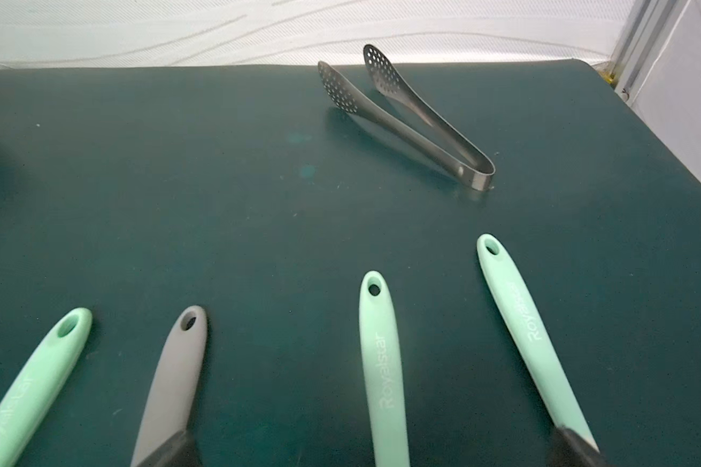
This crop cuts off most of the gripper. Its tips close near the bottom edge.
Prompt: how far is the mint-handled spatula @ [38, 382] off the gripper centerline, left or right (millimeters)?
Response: 152 mm left.

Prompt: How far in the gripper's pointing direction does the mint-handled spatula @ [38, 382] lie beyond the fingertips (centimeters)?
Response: Looks like 5.7 cm.

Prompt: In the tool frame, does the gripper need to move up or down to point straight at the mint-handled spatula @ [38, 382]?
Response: It's down in the gripper's frame.

